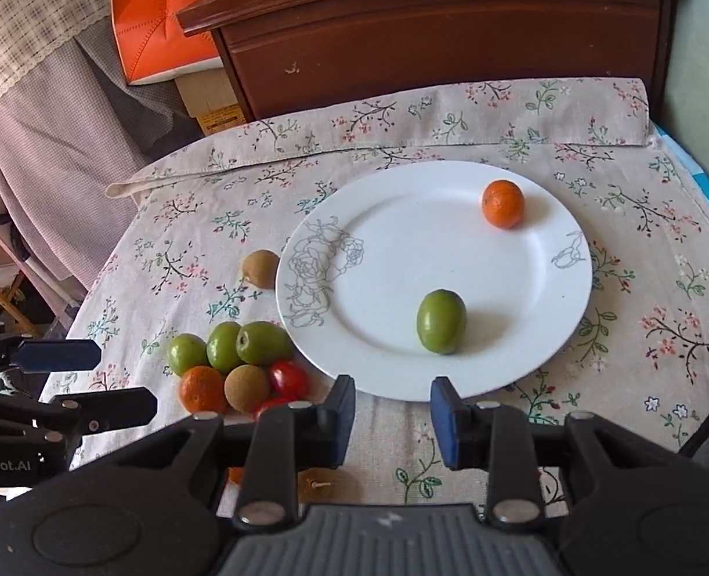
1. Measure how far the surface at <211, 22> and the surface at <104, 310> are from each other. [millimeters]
Estimated: 284 millimetres.
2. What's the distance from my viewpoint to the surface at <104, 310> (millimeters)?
Roughly 345 millimetres from the viewpoint.
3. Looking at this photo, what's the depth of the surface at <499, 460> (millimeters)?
About 71 millimetres.
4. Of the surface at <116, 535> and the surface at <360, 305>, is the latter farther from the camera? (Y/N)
Y.
